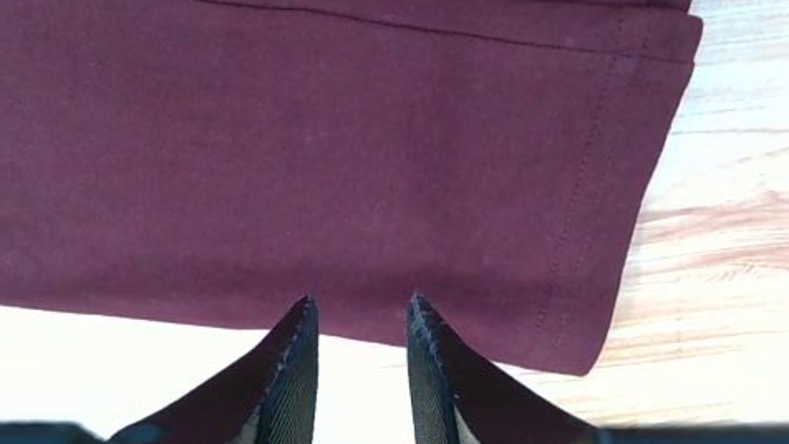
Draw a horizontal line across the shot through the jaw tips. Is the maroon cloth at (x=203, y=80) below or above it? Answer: Above.
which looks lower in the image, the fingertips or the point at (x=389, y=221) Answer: The fingertips.
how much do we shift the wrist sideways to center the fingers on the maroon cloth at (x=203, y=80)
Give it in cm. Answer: Left 4.7 cm.
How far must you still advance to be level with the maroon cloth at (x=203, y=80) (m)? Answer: Approximately 0.073 m.
